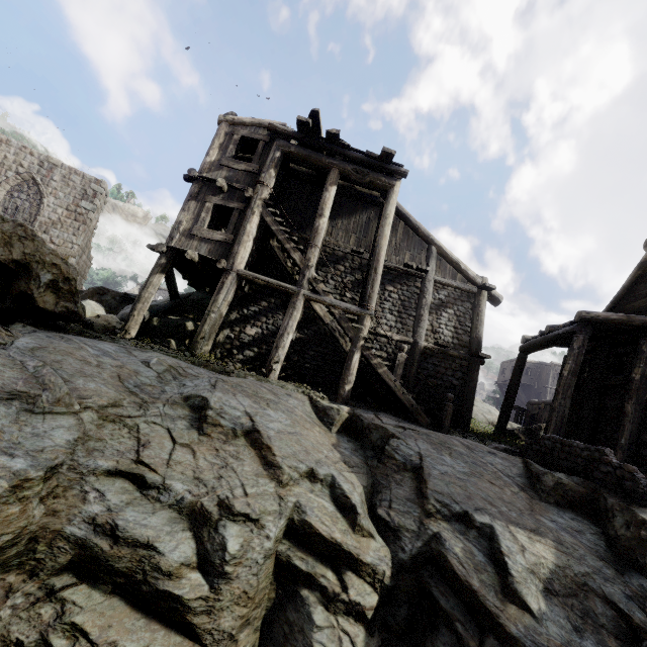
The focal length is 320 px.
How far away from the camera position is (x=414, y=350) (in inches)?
504

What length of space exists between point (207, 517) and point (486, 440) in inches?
402

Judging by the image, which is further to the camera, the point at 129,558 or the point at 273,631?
the point at 273,631

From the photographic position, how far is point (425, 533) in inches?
236

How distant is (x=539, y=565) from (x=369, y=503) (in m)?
2.95

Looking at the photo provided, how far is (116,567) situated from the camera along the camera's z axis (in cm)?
410

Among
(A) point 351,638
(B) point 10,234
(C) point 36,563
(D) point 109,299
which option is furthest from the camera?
(D) point 109,299

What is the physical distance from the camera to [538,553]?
5.46 metres

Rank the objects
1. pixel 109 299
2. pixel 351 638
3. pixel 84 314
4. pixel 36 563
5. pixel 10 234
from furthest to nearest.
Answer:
1. pixel 109 299
2. pixel 84 314
3. pixel 10 234
4. pixel 351 638
5. pixel 36 563

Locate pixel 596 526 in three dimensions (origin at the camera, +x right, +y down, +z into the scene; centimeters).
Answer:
(536, 397, 634)

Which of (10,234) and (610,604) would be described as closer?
(610,604)

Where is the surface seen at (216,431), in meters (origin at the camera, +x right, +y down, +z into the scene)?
(-1.94, 1.96, 5.88)

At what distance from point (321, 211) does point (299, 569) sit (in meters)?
9.92

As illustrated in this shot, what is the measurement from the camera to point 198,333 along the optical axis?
32.8 feet

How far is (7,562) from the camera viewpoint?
3689mm

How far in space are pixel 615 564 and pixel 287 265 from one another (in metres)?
11.7

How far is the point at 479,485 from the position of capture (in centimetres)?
683

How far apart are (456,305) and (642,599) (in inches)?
389

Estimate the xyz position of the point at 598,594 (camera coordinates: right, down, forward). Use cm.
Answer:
(441, 435, 518)

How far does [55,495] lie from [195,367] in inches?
147

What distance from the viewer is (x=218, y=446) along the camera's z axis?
5.74 metres

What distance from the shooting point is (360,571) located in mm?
5461
